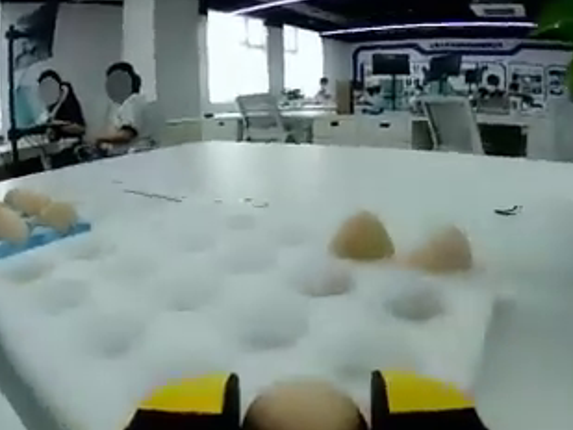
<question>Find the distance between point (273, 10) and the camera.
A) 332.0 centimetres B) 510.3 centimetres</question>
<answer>B</answer>
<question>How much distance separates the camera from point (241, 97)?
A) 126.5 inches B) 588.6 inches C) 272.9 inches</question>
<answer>A</answer>
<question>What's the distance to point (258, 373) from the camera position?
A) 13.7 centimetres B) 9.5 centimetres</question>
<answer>A</answer>
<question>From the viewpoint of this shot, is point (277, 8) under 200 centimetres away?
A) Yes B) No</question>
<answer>B</answer>
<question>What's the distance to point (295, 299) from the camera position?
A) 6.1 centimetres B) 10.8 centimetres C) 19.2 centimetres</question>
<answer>C</answer>
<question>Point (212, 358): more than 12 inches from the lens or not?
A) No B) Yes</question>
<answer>A</answer>
